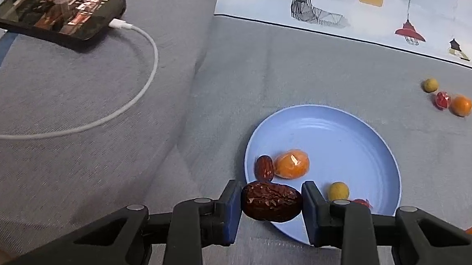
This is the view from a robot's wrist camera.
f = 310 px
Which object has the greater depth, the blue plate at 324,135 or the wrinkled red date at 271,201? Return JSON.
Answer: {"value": "blue plate"}
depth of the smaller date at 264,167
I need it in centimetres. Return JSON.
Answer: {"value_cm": 34.6}
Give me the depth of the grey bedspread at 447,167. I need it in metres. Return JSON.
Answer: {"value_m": 0.415}
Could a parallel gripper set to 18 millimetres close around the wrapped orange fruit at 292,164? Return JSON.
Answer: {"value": false}
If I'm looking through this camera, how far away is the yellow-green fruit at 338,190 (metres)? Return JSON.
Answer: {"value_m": 0.344}
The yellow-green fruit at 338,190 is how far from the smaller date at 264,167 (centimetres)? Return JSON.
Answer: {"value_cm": 9.0}
